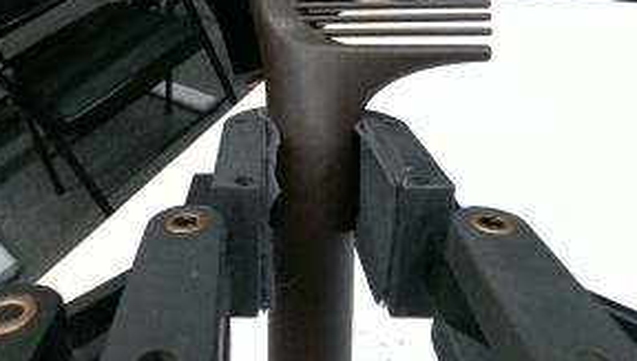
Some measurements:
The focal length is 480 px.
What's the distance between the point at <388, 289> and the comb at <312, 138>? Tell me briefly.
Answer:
Estimated: 3.3 centimetres.
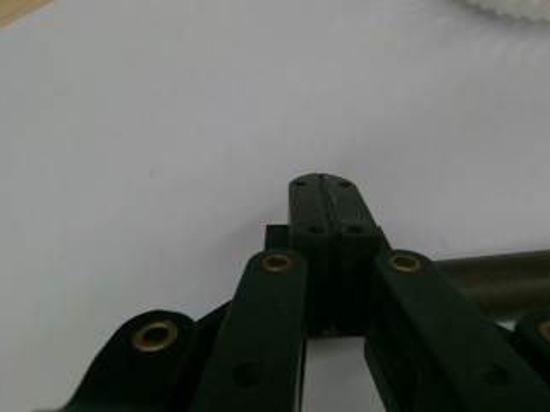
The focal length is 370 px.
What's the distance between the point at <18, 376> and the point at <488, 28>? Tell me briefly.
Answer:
Estimated: 22.0 centimetres.
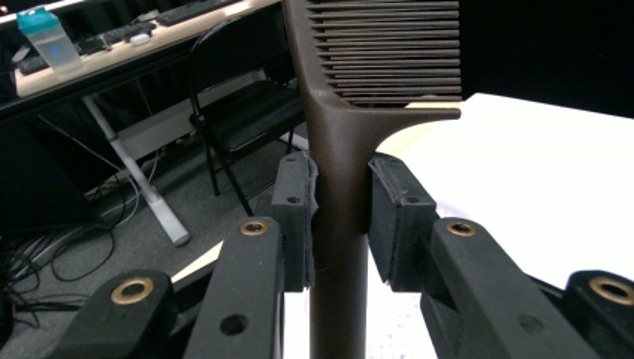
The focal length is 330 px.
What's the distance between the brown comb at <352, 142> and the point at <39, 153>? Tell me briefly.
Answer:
Estimated: 145.7 centimetres.
